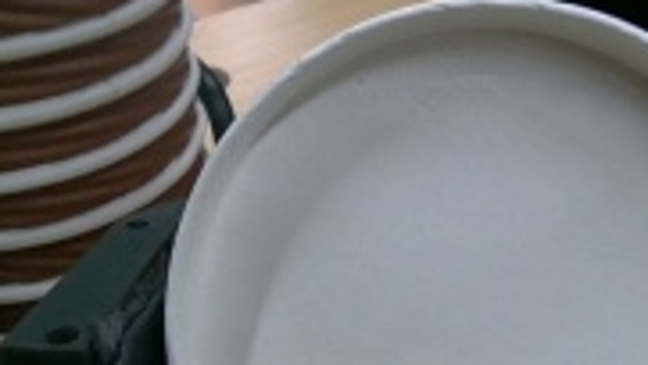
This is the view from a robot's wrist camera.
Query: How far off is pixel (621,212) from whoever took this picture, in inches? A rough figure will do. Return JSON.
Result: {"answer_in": 3}
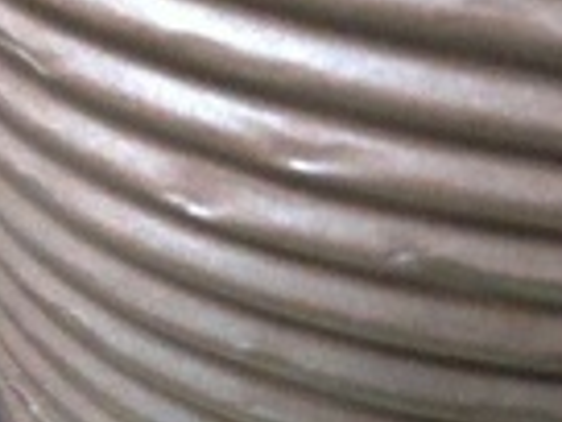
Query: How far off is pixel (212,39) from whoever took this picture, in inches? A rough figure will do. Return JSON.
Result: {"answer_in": 2}
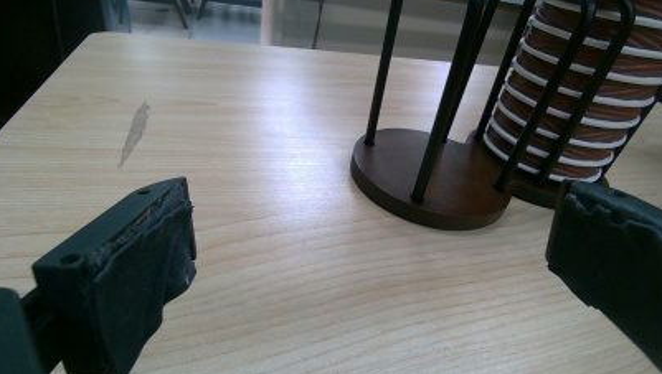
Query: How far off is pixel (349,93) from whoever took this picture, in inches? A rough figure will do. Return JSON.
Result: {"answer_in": 15}
